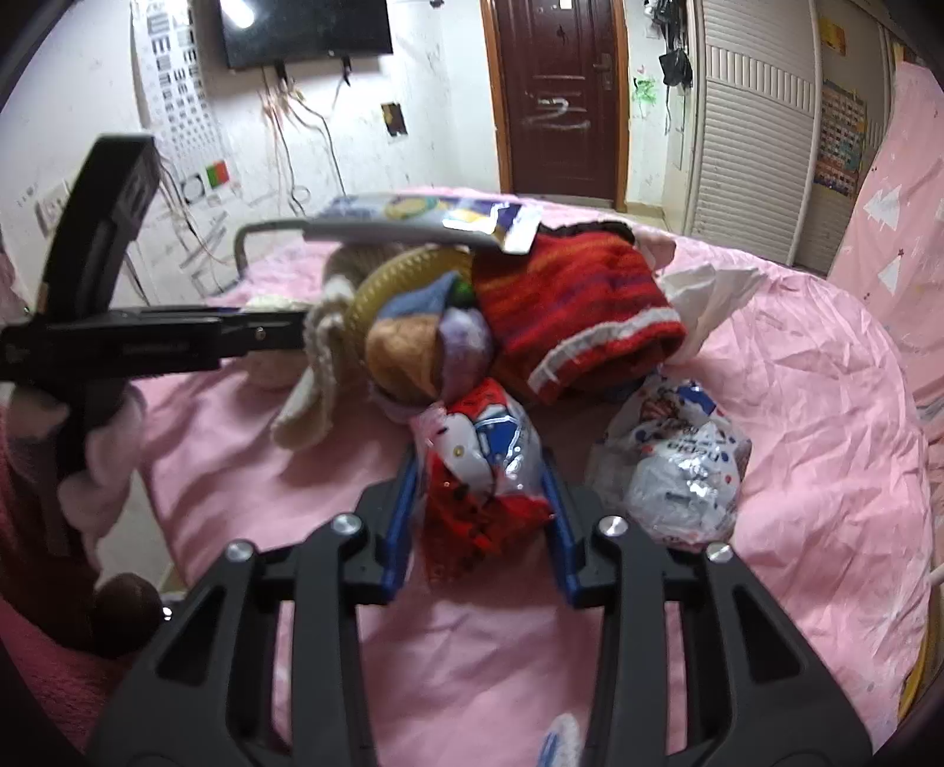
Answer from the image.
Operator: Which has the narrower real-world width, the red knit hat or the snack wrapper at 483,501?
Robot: The snack wrapper.
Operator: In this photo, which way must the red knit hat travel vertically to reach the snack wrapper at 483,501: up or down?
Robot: Down.
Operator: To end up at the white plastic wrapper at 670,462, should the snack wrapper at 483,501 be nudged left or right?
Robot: Right.
